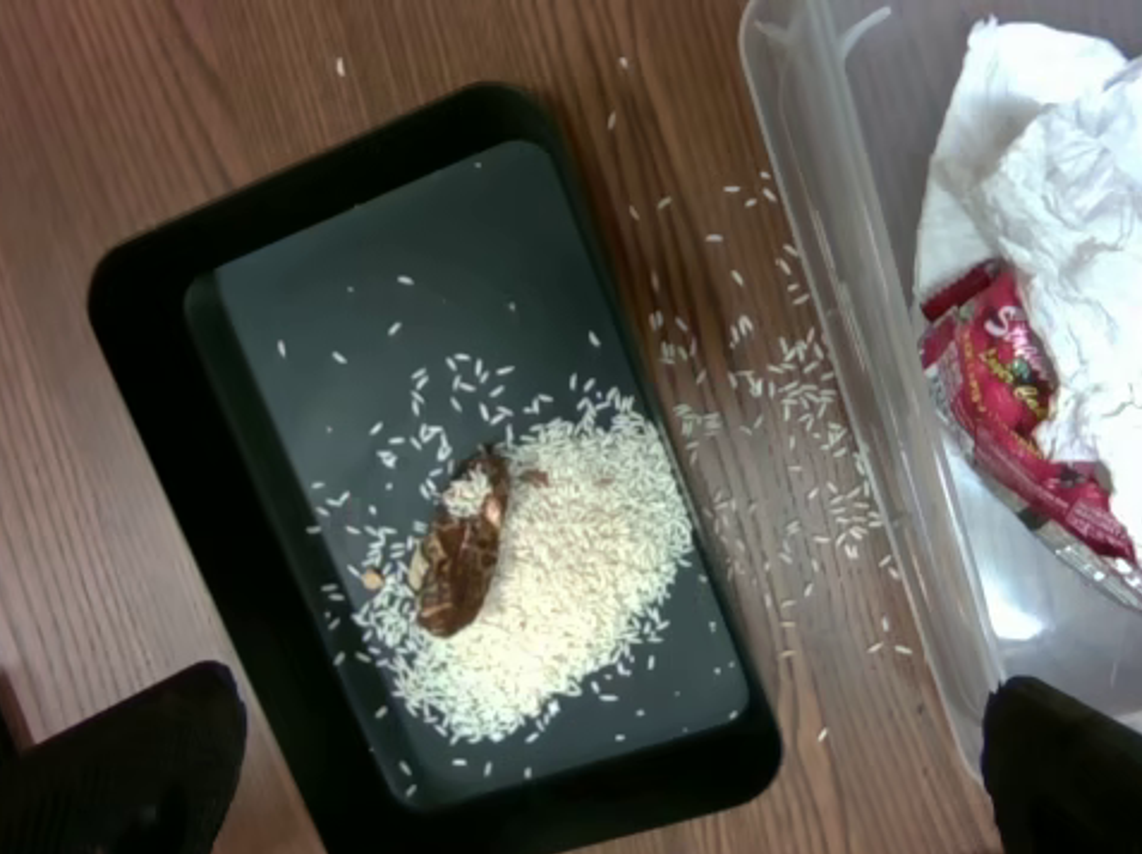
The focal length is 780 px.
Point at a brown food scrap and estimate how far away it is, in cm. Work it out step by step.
Location: (458, 551)
Edges: (426, 627), (503, 460)
Size in pixels = sqrt((503 - 426)**2 + (627 - 460)**2) = 184 px
True size ~ 6.9 cm
Depth = focal length * true size / size in pixels = 780 * 6.9 / 184 = 29.2 cm
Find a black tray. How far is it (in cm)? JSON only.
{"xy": [432, 204], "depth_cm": 29.6}
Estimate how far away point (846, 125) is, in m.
0.273
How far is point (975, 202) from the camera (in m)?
0.253
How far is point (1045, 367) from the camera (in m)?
0.262
